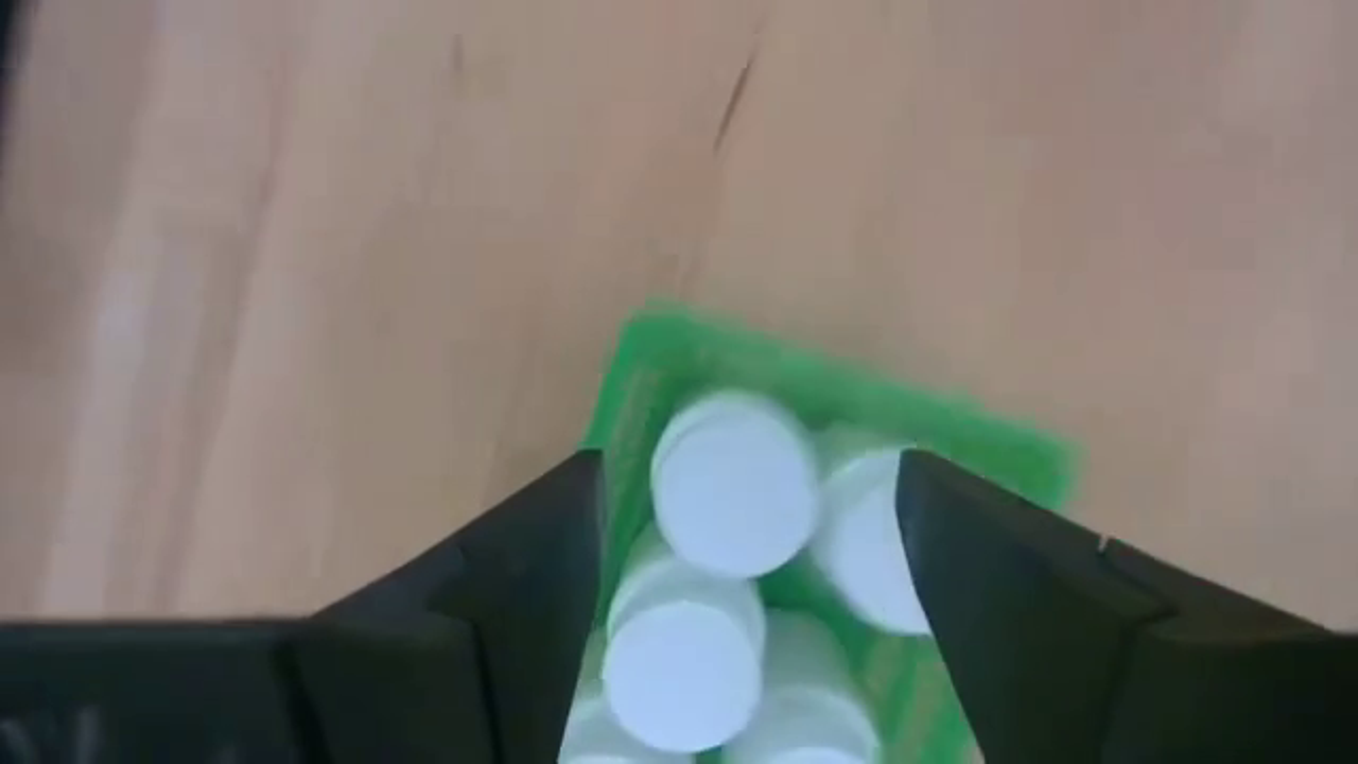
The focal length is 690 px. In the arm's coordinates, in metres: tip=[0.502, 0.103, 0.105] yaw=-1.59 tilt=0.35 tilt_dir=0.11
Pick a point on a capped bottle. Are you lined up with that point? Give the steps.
Capped bottle: at (733, 487)
Spot straight below the gripper: (734, 461)
Offset right in the picture ≈ 0.000 m
Offset up in the picture ≈ -0.006 m
Picture right, in the arm's axes = (cos(yaw), sin(yaw)) = (cos(-1.59), sin(-1.59)) = (-0.019, -1.000)
Picture up, in the arm's axes = (-sin(yaw), cos(yaw)) = (1.000, -0.019)
Move = offset right × picture right + offset up × picture up = 0.000 × (-0.019, -1.000) + (-0.006) × (1.000, -0.019) = (-0.006, 0.000) m
Target = tip + move = (0.502, 0.103) + (-0.006, 0.000) = (0.496, 0.103) m
Distance to move = √((-0.006)² + 0.000²) = 0.006 m
Lined up (within 0.02 m)? 0.006 < 0.02, so yes
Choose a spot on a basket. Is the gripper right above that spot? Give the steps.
Basket: at (849, 404)
Spot straight below the gripper: (734, 461)
Offset right in the picture ≈ 0.040 m
Offset up in the picture ≈ 0.011 m
Picture right, in the arm's axes = (cos(yaw), sin(yaw)) = (cos(-1.59), sin(-1.59)) = (-0.019, -1.000)
Picture up, in the arm's axes = (-sin(yaw), cos(yaw)) = (1.000, -0.019)
Move = offset right × picture right + offset up × picture up = 0.040 × (-0.019, -1.000) + 0.011 × (1.000, -0.019) = (0.010, -0.040) m
Target = tip + move = (0.502, 0.103) + (0.010, -0.040) = (0.512, 0.063) m
Distance to move = √(0.010² + (-0.040)²) = 0.041 m
Lined up (within 0.02 m)? 0.041 ≥ 0.02, so no
